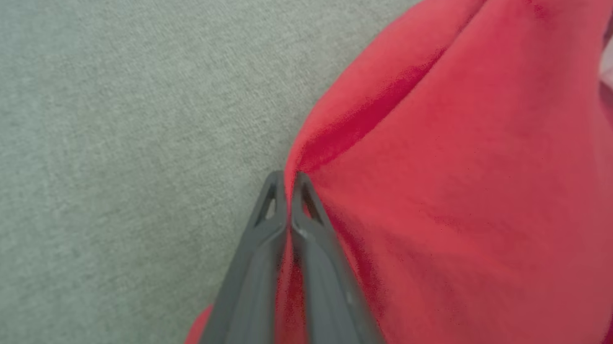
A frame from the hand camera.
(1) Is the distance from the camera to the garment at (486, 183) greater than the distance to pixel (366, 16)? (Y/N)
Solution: N
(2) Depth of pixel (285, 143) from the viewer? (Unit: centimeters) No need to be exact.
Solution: approx. 13 centimeters
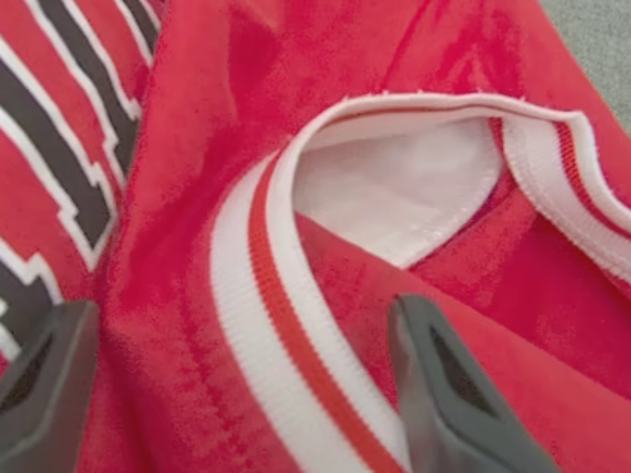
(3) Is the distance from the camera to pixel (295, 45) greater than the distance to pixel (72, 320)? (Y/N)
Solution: Y
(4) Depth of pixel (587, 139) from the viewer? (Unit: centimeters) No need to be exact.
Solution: approx. 17 centimeters
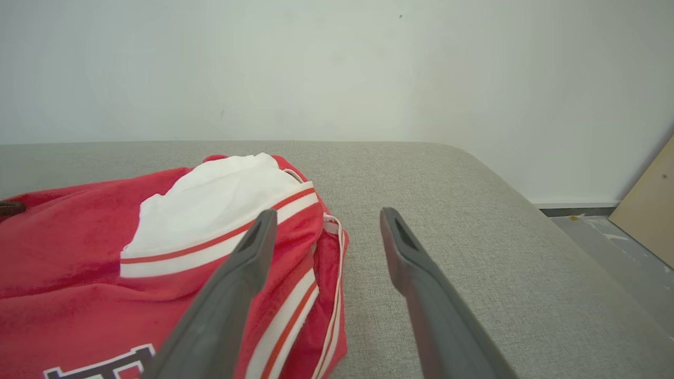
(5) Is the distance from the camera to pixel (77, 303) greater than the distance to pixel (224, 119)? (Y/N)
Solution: N
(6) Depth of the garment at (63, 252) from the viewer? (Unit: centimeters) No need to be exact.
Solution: approx. 20 centimeters
